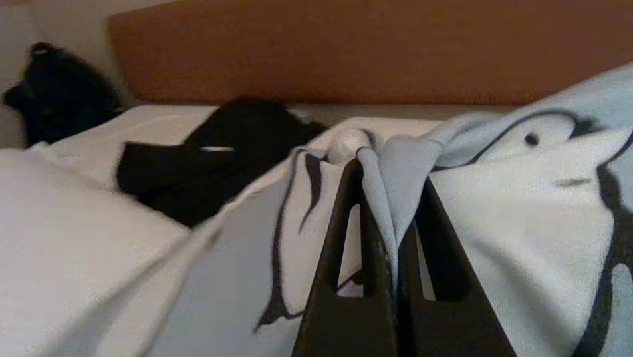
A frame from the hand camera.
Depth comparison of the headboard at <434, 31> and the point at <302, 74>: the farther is the point at <302, 74>.
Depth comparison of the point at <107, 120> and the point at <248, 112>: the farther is the point at <107, 120>.
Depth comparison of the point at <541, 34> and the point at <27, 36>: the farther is the point at <27, 36>.
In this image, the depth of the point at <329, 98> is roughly 1.043 meters.
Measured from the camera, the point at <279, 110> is 1.167 meters away.
